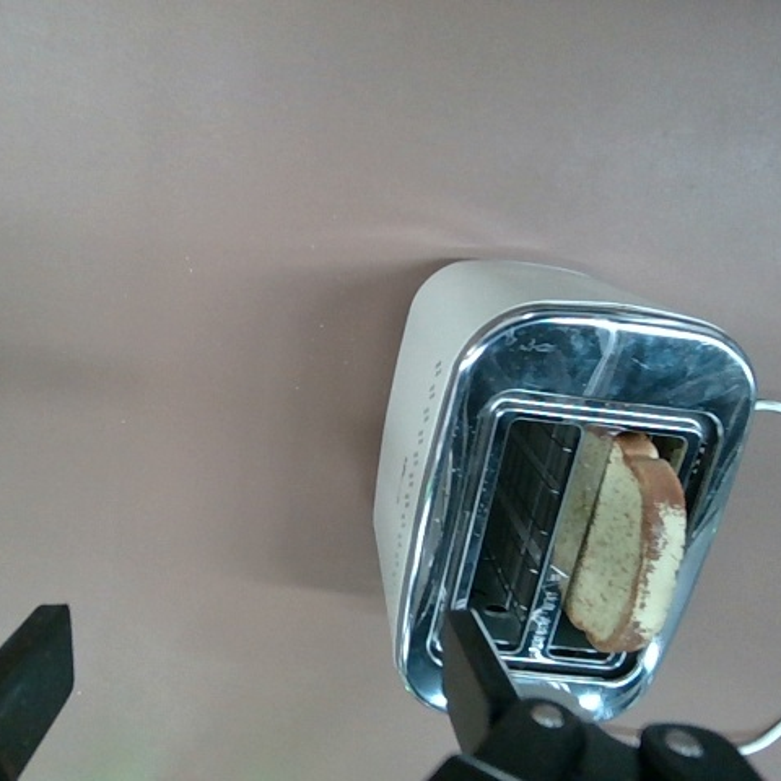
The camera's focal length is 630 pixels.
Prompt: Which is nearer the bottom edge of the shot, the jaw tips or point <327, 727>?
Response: Point <327, 727>

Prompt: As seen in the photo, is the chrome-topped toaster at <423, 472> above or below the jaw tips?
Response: Above

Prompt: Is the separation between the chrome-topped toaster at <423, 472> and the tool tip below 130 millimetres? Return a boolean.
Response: False

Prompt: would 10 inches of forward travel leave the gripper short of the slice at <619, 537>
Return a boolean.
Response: False

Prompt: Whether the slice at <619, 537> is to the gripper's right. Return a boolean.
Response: True

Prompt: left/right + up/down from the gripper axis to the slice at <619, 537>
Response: Right: 159 millimetres, down: 23 millimetres

